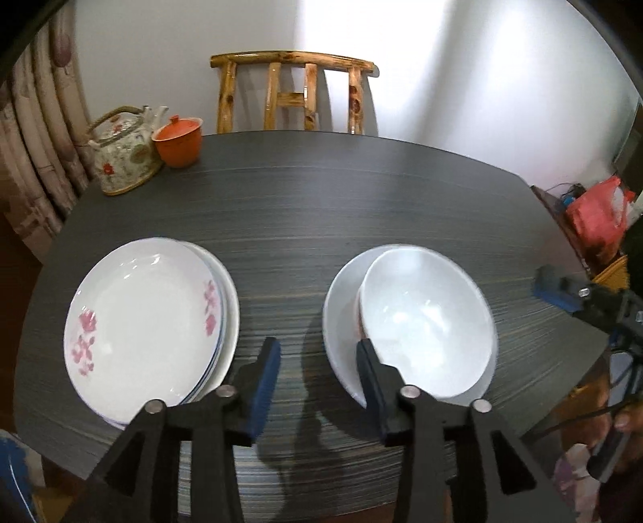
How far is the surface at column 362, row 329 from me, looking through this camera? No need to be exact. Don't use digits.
one hundred forty-seven millimetres
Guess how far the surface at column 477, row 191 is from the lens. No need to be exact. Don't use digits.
four hundred fourteen millimetres
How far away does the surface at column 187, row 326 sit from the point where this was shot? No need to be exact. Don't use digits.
one hundred eighty-eight millimetres
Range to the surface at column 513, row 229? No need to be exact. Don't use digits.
three hundred sixty-three millimetres
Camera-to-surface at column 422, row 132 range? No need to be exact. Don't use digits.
six hundred fourteen millimetres
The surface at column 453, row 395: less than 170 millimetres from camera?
yep
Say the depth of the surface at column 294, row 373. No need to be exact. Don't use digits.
one hundred ninety-five millimetres
